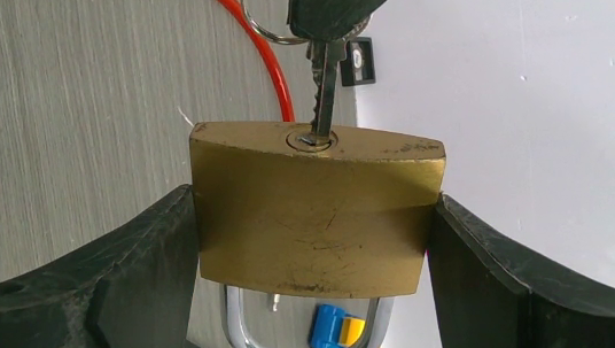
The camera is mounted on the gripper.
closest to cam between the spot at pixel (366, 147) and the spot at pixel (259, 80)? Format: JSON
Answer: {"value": "spot at pixel (366, 147)"}
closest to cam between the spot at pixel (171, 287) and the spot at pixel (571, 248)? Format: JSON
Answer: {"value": "spot at pixel (171, 287)"}
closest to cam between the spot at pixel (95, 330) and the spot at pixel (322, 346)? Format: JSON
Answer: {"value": "spot at pixel (95, 330)"}
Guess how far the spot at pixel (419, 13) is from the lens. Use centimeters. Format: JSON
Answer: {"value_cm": 68.9}
